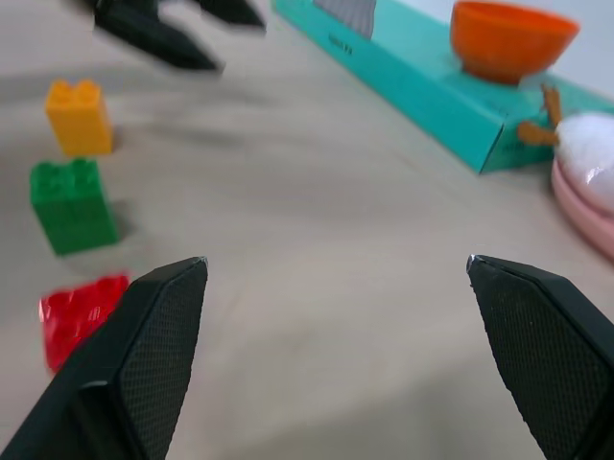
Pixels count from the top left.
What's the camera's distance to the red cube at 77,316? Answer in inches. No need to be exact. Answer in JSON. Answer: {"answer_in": 5}
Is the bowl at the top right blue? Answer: No, it's orange.
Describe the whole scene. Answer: Three toy building blocks, one yellow-orange, one green and one red, stand in a row on the left of a pale surface. At the upper right is a teal box with an orange bowl on it, next to a pink dish holding something white and rounded. Two dark gripper fingers reach in from the lower corners, and another blurry dark object is at the top left.
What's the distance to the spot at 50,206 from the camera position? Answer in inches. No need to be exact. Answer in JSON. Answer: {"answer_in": 7}
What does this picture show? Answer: It shows a gripper's view of a pale tabletop with colorful toy blocks on the left and a teal box, an orange bowl and a pink dish on the right.
